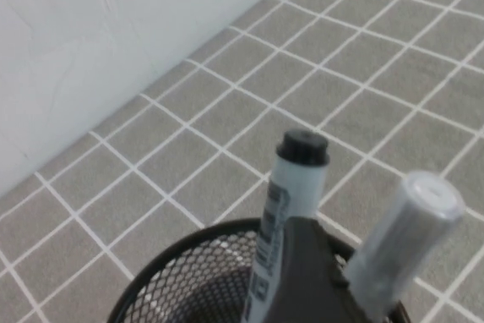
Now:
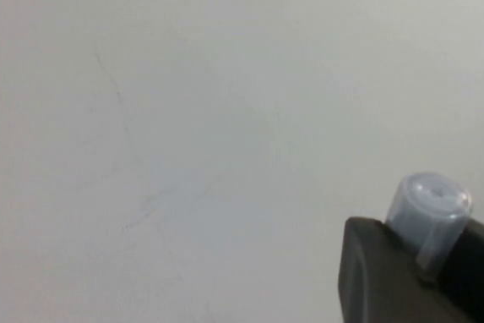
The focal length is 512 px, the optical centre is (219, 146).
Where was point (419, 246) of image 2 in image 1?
on the gripper
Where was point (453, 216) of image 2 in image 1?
moved
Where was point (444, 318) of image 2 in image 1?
on the gripper
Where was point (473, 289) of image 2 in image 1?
on the gripper
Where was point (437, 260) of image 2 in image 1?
on the gripper
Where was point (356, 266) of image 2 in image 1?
on the gripper
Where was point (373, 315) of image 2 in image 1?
on the gripper
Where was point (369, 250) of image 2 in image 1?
on the gripper
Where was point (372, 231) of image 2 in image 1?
on the gripper
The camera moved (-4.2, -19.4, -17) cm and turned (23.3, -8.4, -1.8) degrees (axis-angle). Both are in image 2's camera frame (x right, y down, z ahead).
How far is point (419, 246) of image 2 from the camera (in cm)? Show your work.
Match in image 1: it moves with the camera, so can't triangulate
Depth ≈ 9.9 cm
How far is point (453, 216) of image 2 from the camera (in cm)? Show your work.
Match in image 1: it moved, so can't triangulate
Depth ≈ 9.6 cm
